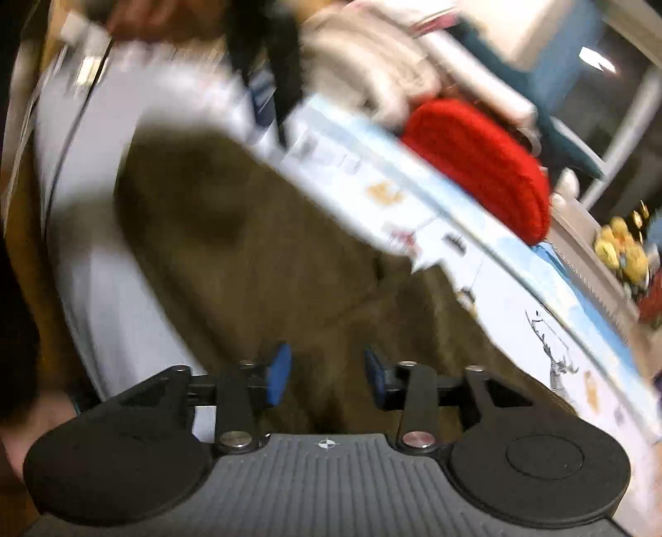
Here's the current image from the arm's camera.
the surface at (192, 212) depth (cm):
26.4
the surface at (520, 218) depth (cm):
79.7
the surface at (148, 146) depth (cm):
27.5
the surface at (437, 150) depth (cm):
88.1
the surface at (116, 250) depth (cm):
22.9
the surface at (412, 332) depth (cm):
26.5
